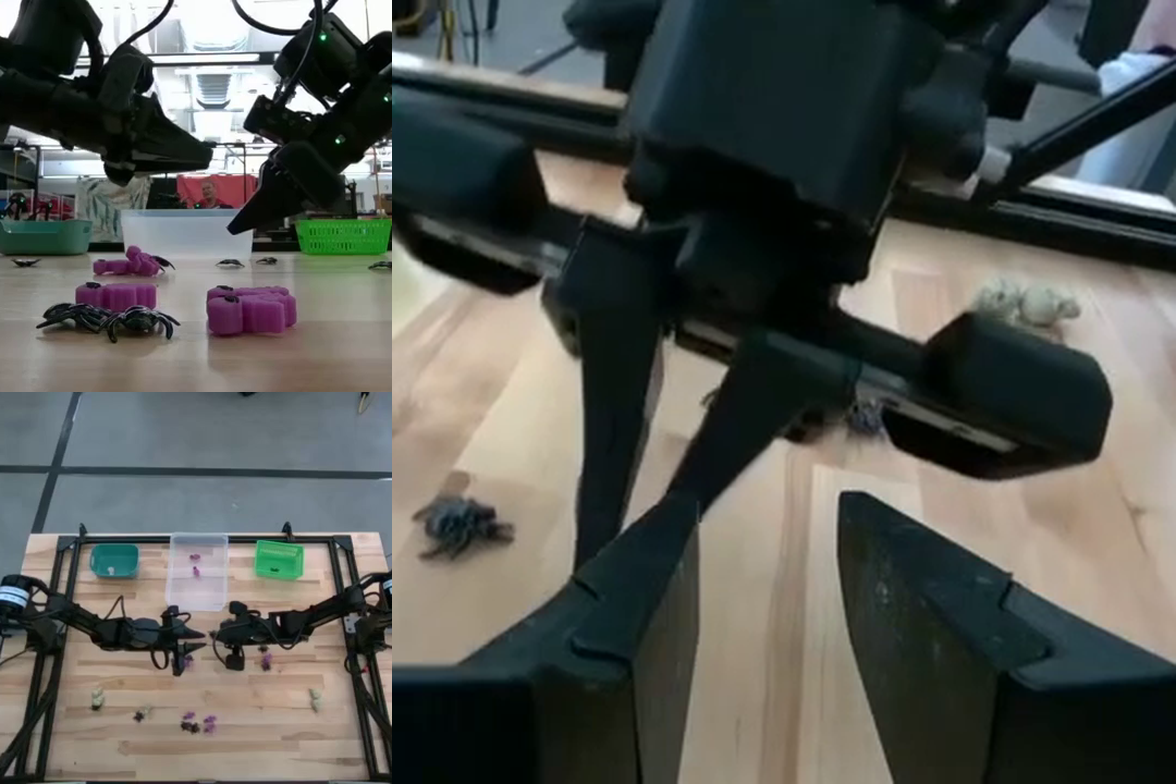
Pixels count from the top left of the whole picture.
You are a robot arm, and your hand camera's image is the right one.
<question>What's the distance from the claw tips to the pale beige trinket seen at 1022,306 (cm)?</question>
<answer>Estimated at 35 cm.</answer>
